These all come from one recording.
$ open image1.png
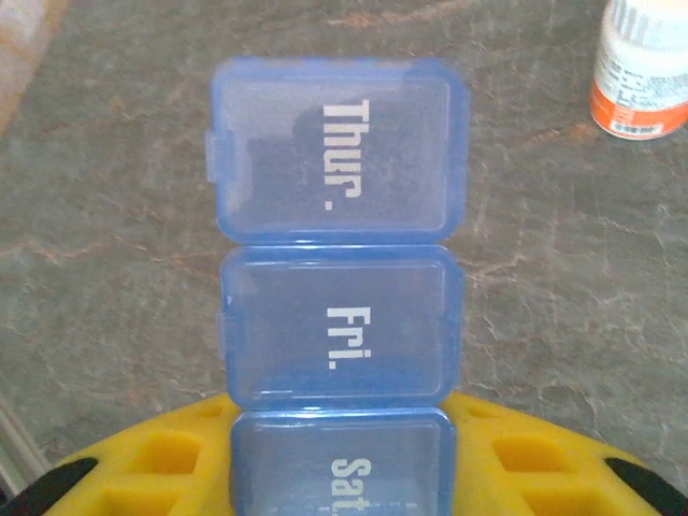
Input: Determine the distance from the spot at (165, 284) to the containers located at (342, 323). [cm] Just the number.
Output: 27.2
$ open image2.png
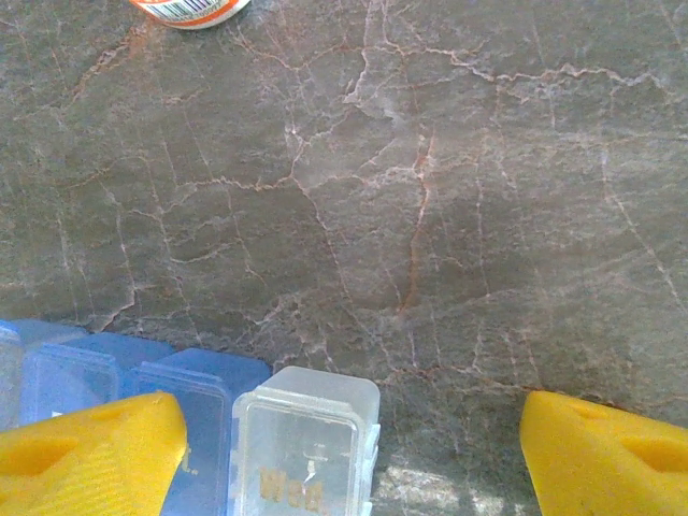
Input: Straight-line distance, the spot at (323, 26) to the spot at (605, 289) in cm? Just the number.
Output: 9.0
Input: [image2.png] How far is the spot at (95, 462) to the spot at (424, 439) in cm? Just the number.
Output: 6.9
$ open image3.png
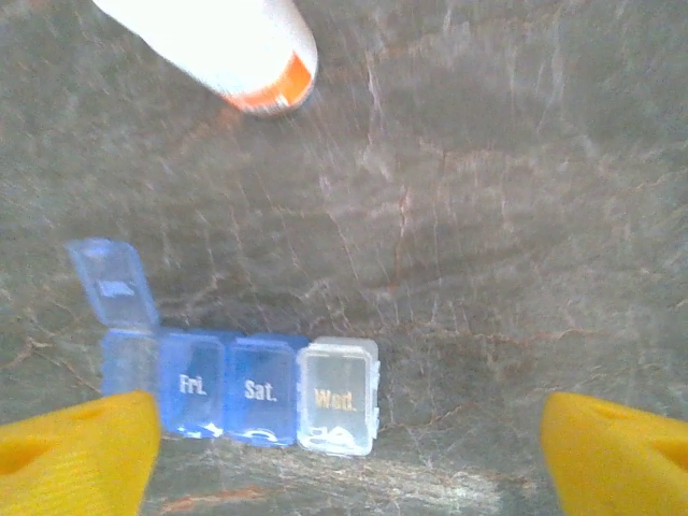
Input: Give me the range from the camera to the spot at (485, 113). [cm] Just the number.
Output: 16.2
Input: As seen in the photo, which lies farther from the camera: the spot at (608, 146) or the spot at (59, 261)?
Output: spot at (59, 261)
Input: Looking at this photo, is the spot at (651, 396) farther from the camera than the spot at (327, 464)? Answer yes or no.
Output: no
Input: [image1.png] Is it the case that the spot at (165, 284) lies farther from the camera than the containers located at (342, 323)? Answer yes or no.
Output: yes
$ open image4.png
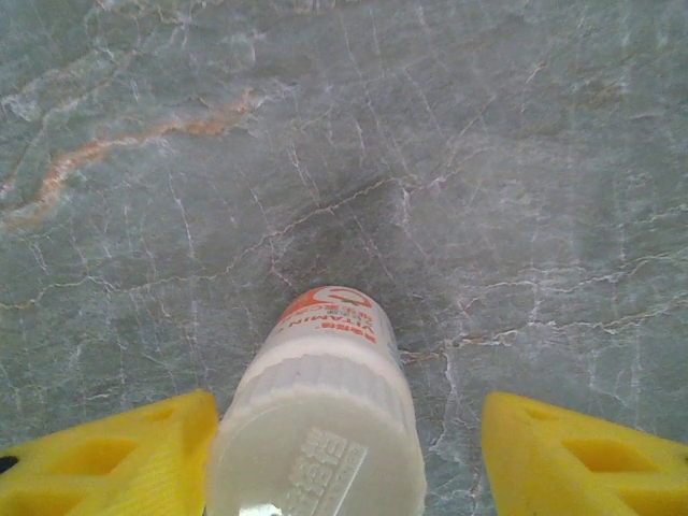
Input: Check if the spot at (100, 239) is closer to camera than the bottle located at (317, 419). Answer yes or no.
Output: no
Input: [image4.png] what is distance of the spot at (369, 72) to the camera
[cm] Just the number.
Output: 14.5
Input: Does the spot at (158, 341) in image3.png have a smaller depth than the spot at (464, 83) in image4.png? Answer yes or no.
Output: no
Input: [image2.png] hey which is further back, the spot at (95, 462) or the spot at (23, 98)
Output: spot at (23, 98)
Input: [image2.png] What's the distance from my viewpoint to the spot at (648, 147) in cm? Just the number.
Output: 8.7
